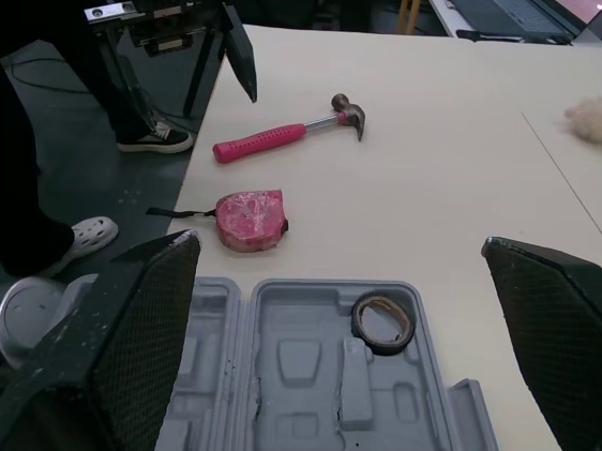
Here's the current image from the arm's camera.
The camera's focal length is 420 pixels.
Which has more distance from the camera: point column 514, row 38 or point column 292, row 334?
point column 514, row 38
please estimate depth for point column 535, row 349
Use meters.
0.081
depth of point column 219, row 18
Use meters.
0.316
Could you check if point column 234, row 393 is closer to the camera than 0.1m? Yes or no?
no
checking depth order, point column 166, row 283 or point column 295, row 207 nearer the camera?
point column 166, row 283
